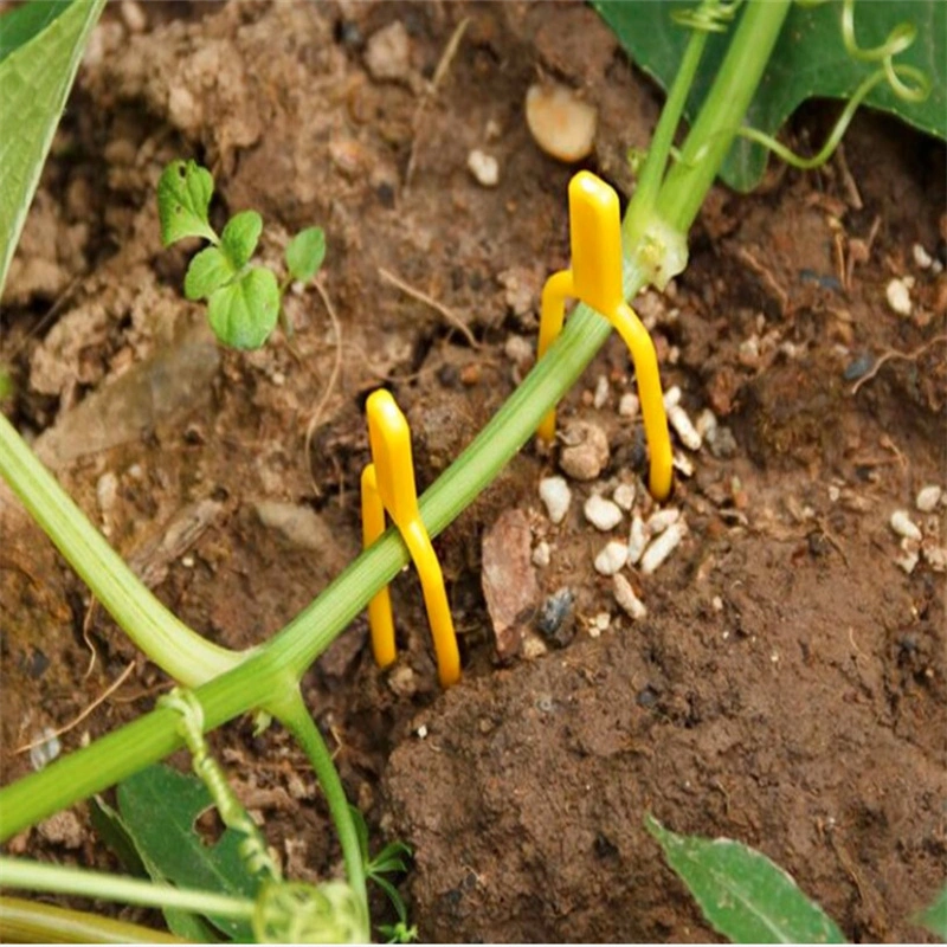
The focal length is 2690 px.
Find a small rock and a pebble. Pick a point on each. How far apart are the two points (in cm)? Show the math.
Small rock: pixel (509, 580), depth ~ 54.6 cm
Pebble: pixel (560, 121), depth ~ 59.2 cm
Offset in the image plane ~ 10.0 cm
Depth offset = 59.2 - 54.6 = 4.6 cm
Total distance = sqrt(offset in the image plane**2 + depth offset**2) = sqrt(10.0**2 + 4.6**2) = 11.0 cm
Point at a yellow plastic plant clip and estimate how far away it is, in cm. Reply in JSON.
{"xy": [613, 305], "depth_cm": 52.1}
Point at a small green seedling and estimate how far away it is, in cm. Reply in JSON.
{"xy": [231, 258], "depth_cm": 54.2}
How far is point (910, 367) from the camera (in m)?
0.560
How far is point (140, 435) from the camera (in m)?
0.575
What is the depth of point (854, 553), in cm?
54.3
